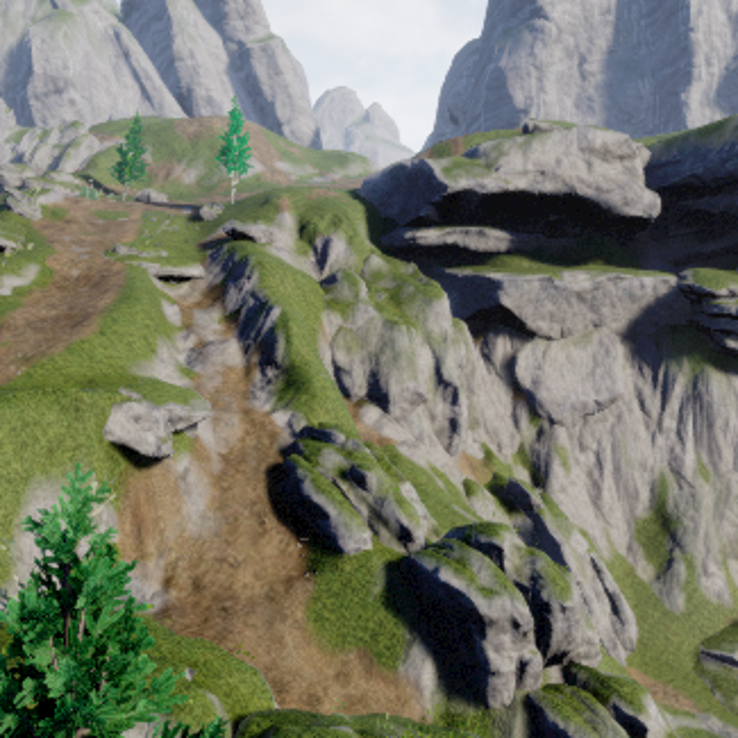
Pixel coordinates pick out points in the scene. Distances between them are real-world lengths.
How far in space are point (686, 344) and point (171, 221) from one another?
48.6 m

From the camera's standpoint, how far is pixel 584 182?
65167 mm

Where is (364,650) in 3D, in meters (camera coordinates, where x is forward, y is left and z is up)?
(32.31, 0.39, -11.66)

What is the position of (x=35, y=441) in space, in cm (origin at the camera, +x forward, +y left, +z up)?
(3182, 1508, -320)

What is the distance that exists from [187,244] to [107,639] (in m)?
60.0

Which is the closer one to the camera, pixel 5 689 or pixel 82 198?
pixel 5 689

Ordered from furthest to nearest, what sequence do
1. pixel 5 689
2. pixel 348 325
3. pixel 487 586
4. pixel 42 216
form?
pixel 42 216 → pixel 348 325 → pixel 487 586 → pixel 5 689

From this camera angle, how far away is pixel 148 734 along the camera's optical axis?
20240mm

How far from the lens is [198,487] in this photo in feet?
120

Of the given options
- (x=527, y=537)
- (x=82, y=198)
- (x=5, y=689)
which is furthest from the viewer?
(x=82, y=198)

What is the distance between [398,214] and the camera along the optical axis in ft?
226

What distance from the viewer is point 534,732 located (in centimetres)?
3074

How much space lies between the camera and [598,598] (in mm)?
54275

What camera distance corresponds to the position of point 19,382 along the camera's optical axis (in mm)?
35622

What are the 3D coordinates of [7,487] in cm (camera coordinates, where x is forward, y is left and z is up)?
(3060, 1564, -502)

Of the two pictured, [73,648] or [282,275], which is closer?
[73,648]

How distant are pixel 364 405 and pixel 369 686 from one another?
2643 cm

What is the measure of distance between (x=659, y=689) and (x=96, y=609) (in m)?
54.5

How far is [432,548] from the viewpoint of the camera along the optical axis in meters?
33.7

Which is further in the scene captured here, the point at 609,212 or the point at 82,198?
the point at 82,198

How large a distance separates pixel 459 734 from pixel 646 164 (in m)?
63.4

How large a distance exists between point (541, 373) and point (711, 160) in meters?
24.3

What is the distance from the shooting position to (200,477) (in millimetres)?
36826
